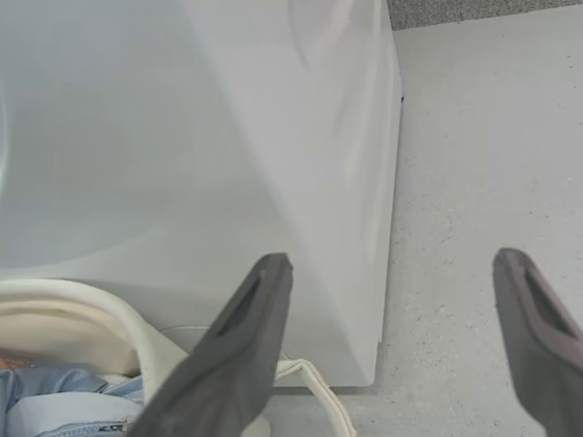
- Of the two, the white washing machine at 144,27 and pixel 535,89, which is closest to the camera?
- The white washing machine at 144,27
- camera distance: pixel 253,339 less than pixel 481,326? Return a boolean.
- True
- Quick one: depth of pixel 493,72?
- 70.7 centimeters
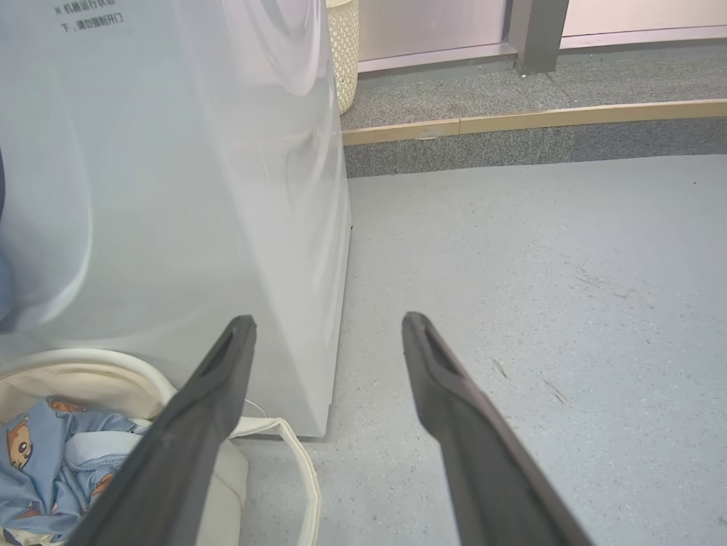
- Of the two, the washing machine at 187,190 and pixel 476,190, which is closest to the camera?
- The washing machine at 187,190
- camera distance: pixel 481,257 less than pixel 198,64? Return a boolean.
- False
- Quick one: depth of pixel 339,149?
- 61.5 centimeters
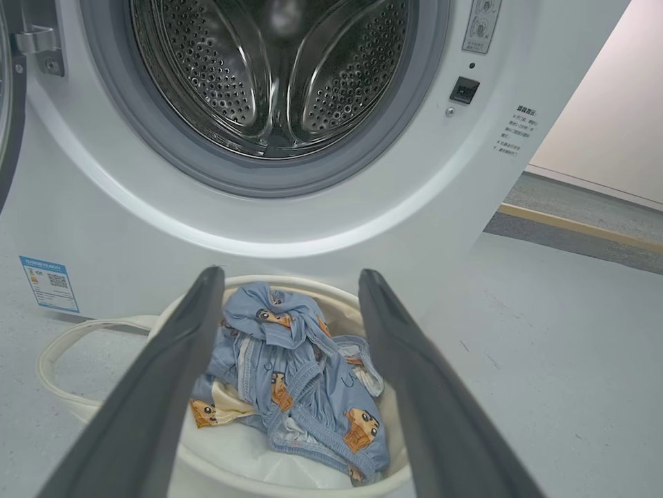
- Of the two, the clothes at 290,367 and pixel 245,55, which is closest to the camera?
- The clothes at 290,367
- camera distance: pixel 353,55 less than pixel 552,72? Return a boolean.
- False
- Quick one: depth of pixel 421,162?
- 38.5 centimeters
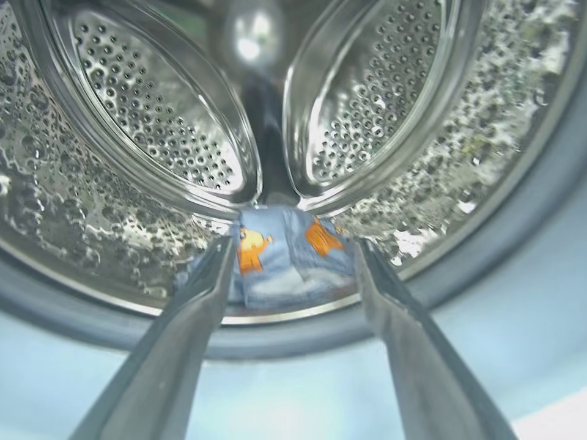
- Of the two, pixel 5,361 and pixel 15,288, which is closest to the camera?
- Pixel 5,361
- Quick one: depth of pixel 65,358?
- 15.5 centimeters
